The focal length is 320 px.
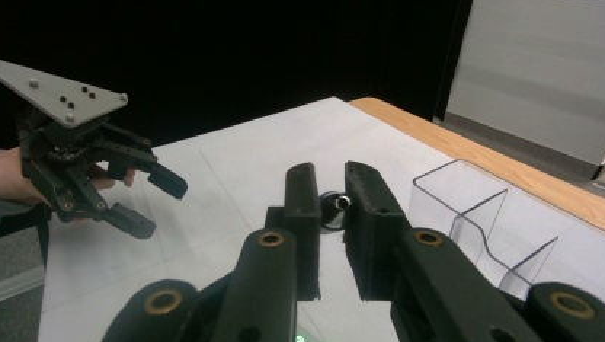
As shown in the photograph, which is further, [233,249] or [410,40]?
[410,40]

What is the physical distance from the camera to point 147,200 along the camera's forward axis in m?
0.40

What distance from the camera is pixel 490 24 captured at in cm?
149.7

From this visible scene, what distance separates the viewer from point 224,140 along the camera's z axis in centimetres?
52.1

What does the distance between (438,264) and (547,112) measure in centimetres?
177.9

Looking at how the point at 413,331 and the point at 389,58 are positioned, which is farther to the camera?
the point at 389,58

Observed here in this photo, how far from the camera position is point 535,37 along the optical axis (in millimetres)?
1363

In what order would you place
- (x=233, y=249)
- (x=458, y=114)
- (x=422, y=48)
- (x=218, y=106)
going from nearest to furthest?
(x=233, y=249)
(x=218, y=106)
(x=422, y=48)
(x=458, y=114)

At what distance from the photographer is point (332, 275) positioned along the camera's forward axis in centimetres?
29.6

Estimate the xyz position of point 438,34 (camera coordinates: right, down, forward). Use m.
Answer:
(0.532, -0.535, 1.230)

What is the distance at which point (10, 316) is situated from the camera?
104.7cm

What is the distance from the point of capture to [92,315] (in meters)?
0.27

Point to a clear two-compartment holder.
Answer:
[466,208]

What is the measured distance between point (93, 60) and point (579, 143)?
6.111ft

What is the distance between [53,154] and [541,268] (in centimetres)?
40.3

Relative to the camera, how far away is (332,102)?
24.55 inches

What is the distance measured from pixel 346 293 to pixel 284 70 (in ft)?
3.45

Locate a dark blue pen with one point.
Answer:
(333, 197)

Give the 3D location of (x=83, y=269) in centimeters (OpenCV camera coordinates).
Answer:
(-21.9, 9.9, 31.3)
